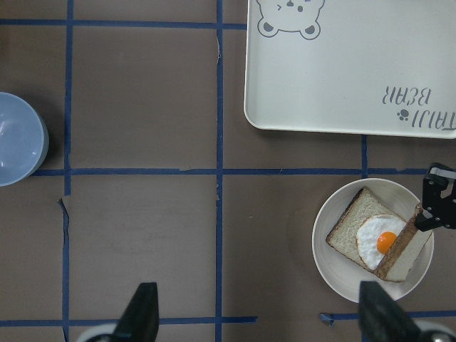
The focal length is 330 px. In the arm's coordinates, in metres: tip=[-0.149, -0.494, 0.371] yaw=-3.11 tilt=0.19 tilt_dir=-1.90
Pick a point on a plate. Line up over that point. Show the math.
Plate: pixel (343, 274)
Where the gripper would land: (225, 223)
Gap right in the image ≈ 0.188 m
Gap up in the image ≈ -0.087 m
Image right, in the arm's axes = (cos(yaw), sin(yaw)) = (cos(-3.11), sin(-3.11)) = (-1.000, -0.032)
Image up, in the arm's axes = (-sin(yaw), cos(yaw)) = (0.032, -1.000)
Move = gap right × image right + gap up × image up = 0.188 × (-1.000, -0.032) + (-0.087) × (0.032, -1.000) = (-0.191, 0.081) m
Goal = tip + move = (-0.149, -0.494) + (-0.191, 0.081) = (-0.340, -0.413) m
Length of the move = √((-0.191)² + 0.081²) = 0.207 m
Already lined up (within 0.02 m)? 0.207 ≥ 0.02, so no
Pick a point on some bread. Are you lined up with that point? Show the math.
Bread: pixel (393, 268)
Where the gripper would land: (225, 223)
Gap right in the image ≈ 0.254 m
Gap up in the image ≈ -0.073 m
Image right, in the arm's axes = (cos(yaw), sin(yaw)) = (cos(-3.11), sin(-3.11)) = (-1.000, -0.032)
Image up, in the arm's axes = (-sin(yaw), cos(yaw)) = (0.032, -1.000)
Move = gap right × image right + gap up × image up = 0.254 × (-1.000, -0.032) + (-0.073) × (0.032, -1.000) = (-0.256, 0.065) m
Goal = tip + move = (-0.149, -0.494) + (-0.256, 0.065) = (-0.405, -0.429) m
Length of the move = √((-0.256)² + 0.065²) = 0.264 m
Lined up (within 0.02 m)? 0.264 ≥ 0.02, so no
